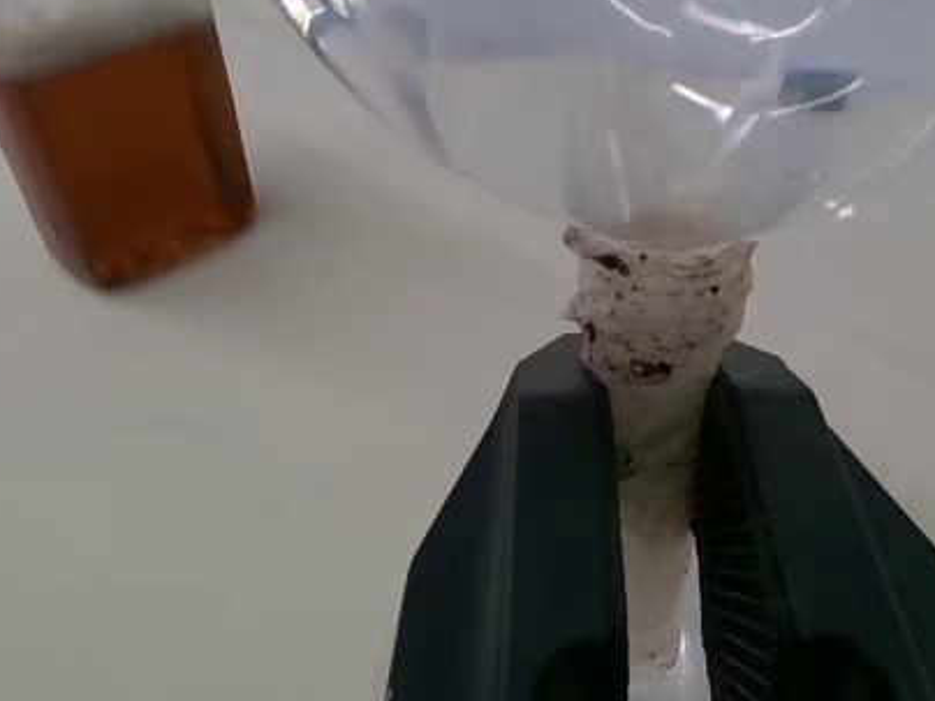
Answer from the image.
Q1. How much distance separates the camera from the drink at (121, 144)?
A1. 0.236m

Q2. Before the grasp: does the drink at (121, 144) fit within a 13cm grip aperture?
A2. Yes

